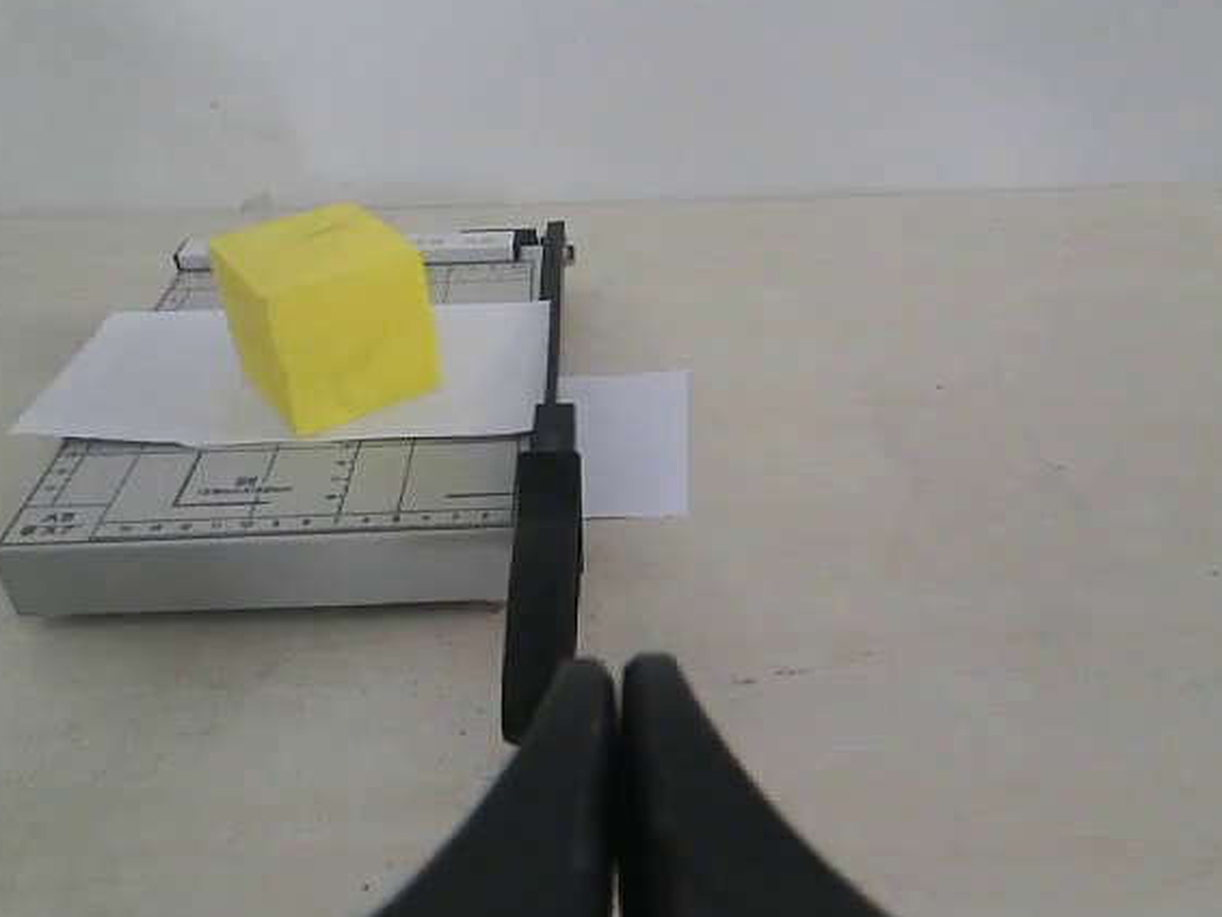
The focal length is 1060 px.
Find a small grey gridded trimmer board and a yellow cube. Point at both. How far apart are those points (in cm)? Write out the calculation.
Small grey gridded trimmer board: pixel (133, 526), depth ≈ 36.4 cm
Yellow cube: pixel (325, 288), depth ≈ 37.9 cm
Difference in the image plane ≈ 10.3 cm
Depth difference = 37.9 − 36.4 = 1.5 cm
Total distance = √(difference in the image plane² + depth difference²) = √(10.3² + 1.5²) = 10.4 cm
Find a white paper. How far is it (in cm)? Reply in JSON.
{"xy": [156, 375], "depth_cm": 44.0}
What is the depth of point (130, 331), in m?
0.470
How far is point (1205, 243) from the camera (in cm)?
60.5
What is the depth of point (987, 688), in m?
0.348
